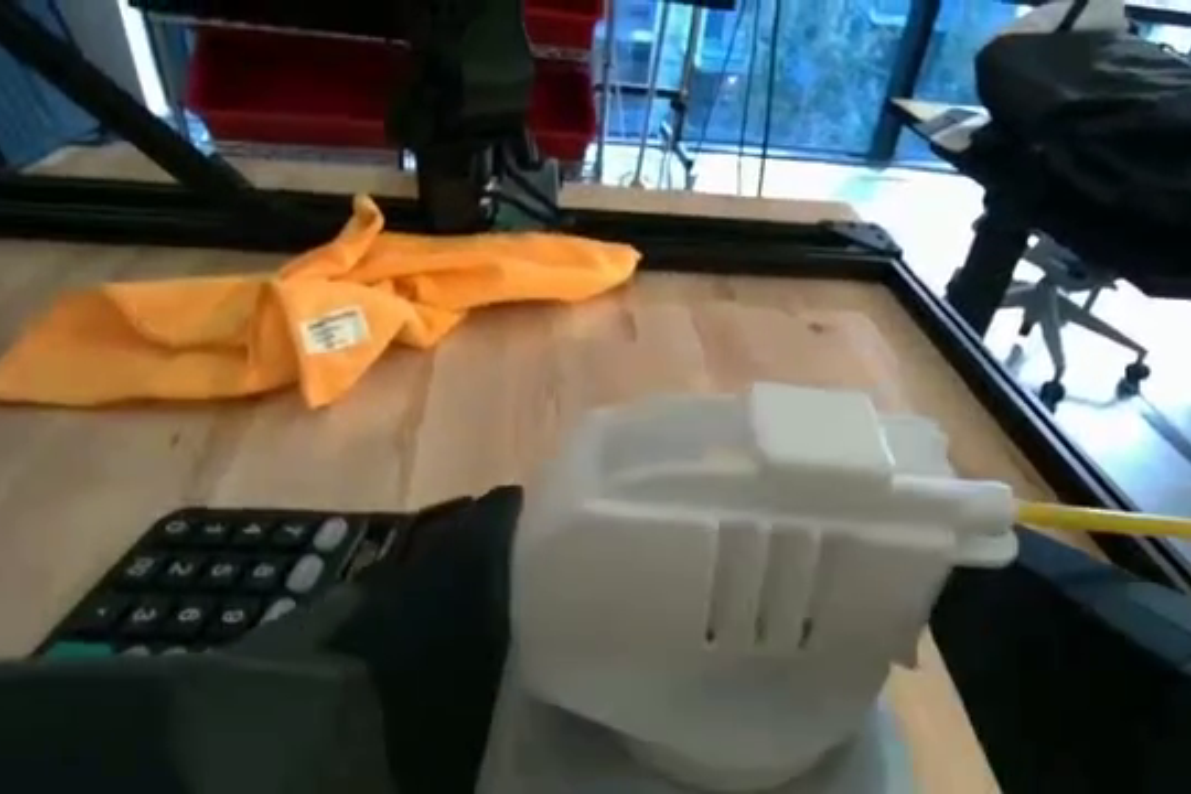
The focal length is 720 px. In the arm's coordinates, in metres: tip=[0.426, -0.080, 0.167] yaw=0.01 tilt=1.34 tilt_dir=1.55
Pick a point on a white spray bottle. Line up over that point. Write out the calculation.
White spray bottle: at (766, 541)
Going straight down, the gripper lands: below the image
Gap right in the image ≈ -0.002 m
Gap up in the image ≈ -0.025 m (as if seen from straight overhead; perspective puts the point's pixel above the landing spot)
Image right, in the arm's axes = (cos(yaw), sin(yaw)) = (cos(0.01), sin(0.01)) = (1.000, 0.010)
Image up, in the arm's axes = (-sin(yaw), cos(yaw)) = (-0.010, 1.000)
Move = gap right · image right + gap up · image up = -0.002 · (1.000, 0.010) + (-0.025) · (-0.010, 1.000) = (-0.002, -0.025) m
Goal = tip + move = (0.426, -0.080) + (-0.002, -0.025) = (0.424, -0.105) m
Length of the move = √((-0.002)² + (-0.025)²) = 0.025 m
Lined up before the move (within 0.02 m)? 0.025 ≥ 0.02, so no
